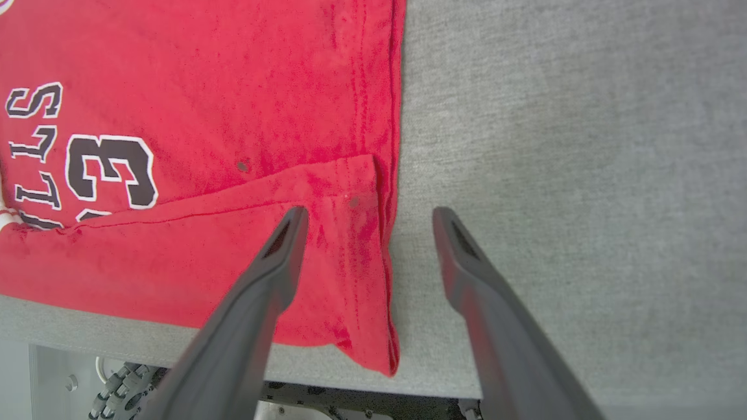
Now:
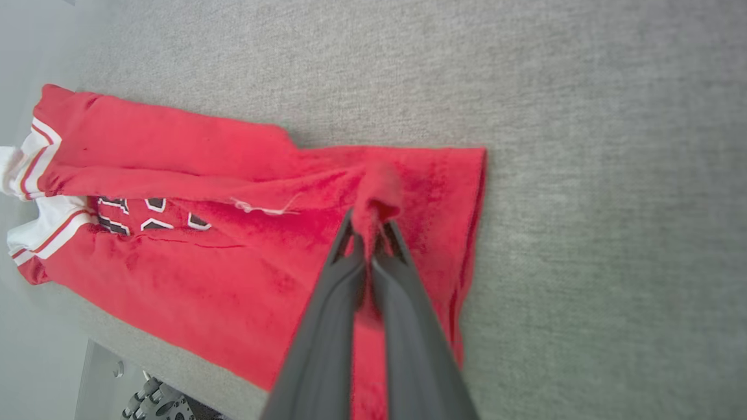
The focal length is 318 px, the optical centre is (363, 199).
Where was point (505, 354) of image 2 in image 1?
[420, 242]
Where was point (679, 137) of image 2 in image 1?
[523, 54]
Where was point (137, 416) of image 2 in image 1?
[106, 414]
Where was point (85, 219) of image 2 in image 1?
[7, 219]
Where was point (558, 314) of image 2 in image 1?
[453, 203]
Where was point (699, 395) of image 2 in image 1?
[554, 241]
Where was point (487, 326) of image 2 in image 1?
[405, 224]
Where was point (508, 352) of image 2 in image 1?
[422, 241]
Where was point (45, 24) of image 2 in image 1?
out of view
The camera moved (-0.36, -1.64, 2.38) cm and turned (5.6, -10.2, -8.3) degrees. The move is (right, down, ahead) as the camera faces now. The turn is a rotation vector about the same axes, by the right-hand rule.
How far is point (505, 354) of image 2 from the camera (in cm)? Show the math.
Same point in image 1: (420, 242)
Lens distortion: small
Without the rotation = (420, 242) rotated by (-5.6, 10.2, 8.3) degrees = (473, 290)
Shift in y = 290 - 354 = -64 px
Pixels from centre = 290 - 199 = 91 px
Depth = (focal length · move down - pixels from centre · move ahead) / shift = (318 · (-1.64) - 91 · 2.38) / (-64) = (-521.52 - 216.58) / (-64) = -738.1 / (-64) = 11.5 cm
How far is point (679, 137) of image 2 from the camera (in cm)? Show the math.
Same point in image 1: (523, 54)
Lens distortion: too large to triangulate
Estimated depth ≈ 9.3 cm
